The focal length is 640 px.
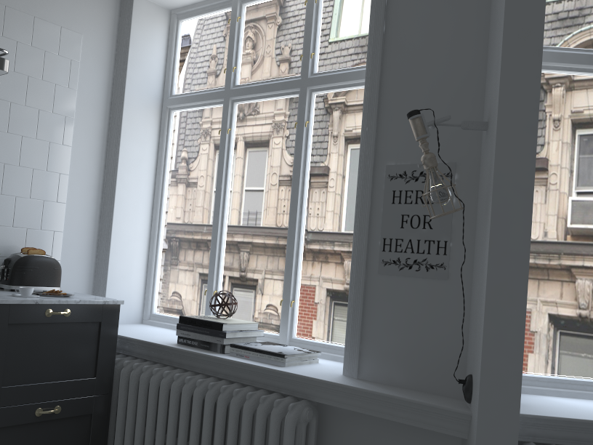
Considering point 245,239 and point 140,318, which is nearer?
point 245,239

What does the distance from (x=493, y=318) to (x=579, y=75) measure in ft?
4.29

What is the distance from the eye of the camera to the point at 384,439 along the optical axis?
2605 mm

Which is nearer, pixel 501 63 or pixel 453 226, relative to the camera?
pixel 501 63

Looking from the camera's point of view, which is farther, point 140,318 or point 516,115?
point 140,318

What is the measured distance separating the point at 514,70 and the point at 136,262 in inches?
104

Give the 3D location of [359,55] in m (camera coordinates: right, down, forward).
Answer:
(0.32, -0.85, 3.30)

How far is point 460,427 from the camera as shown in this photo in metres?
2.28

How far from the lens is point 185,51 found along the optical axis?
4122 mm

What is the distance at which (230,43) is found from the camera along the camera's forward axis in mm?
3827

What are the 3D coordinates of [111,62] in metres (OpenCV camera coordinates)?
(-1.14, -0.98, 3.94)

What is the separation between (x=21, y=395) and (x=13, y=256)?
0.80 meters

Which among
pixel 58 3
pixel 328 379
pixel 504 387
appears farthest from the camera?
pixel 58 3

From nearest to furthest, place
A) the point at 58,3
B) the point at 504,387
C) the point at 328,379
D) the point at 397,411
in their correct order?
the point at 504,387 < the point at 397,411 < the point at 328,379 < the point at 58,3

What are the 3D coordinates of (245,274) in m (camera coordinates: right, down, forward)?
(-0.29, 0.29, 3.62)

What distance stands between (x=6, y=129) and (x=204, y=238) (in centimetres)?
125

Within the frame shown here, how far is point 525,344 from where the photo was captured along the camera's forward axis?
9.01ft

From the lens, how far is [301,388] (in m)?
2.71

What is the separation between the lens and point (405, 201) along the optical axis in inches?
104

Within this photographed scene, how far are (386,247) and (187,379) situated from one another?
1130 millimetres

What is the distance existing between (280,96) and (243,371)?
1527mm

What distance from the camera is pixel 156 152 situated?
162 inches

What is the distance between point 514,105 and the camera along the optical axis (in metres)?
2.17
